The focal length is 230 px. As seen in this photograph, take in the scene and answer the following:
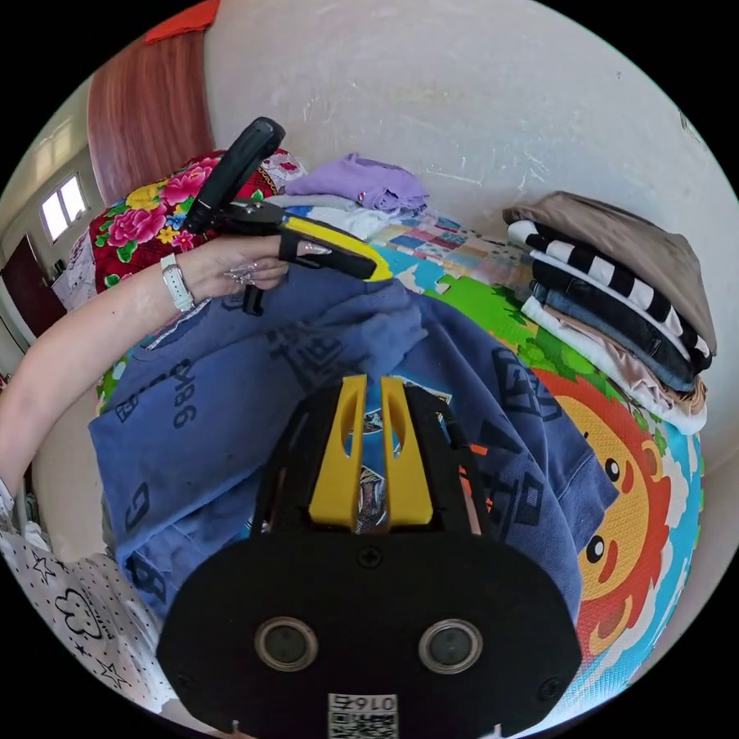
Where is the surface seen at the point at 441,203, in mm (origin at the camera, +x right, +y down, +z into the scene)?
(226, -530, 605)

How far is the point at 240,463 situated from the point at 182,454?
0.081 metres

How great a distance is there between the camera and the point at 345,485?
0.066 meters

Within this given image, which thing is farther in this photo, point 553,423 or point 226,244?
point 553,423

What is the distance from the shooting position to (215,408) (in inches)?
9.06

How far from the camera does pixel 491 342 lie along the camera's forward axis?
0.263 m

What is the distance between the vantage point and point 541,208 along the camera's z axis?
0.275 m

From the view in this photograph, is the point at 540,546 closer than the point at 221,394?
Yes

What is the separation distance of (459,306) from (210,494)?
1.372 feet

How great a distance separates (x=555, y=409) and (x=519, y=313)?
0.199 m

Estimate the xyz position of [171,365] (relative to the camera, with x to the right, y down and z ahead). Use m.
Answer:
(-0.309, -0.011, 0.280)

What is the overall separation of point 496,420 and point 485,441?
2.2 cm

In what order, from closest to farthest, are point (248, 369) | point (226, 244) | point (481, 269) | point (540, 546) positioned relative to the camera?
point (540, 546) → point (226, 244) → point (248, 369) → point (481, 269)

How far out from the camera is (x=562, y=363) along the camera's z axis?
0.931 feet

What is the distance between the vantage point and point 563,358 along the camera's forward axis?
289mm

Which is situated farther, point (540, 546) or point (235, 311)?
point (235, 311)

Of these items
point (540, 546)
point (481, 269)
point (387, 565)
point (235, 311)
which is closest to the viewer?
point (387, 565)

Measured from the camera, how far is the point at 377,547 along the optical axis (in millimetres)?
45

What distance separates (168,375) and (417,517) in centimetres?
38.1

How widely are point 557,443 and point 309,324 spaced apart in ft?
1.134

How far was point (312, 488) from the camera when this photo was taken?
64 millimetres

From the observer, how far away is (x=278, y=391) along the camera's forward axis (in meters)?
0.243

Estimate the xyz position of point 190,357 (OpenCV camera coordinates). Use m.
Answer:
(-0.271, -0.021, 0.287)
